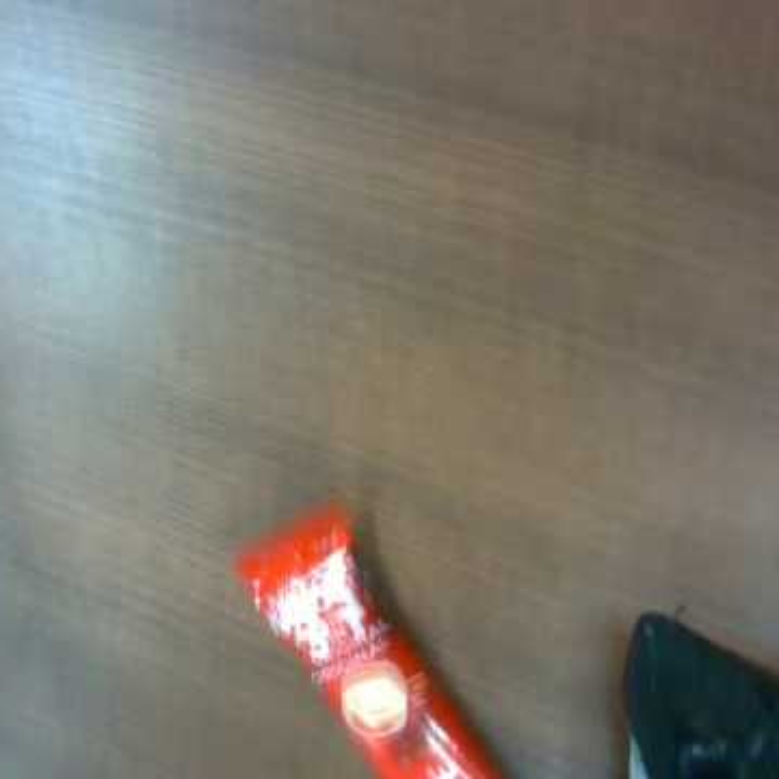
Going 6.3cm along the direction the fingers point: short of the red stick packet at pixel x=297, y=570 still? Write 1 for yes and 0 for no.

1

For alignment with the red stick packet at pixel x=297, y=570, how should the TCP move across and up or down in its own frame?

0.2cm right / 5.6cm down

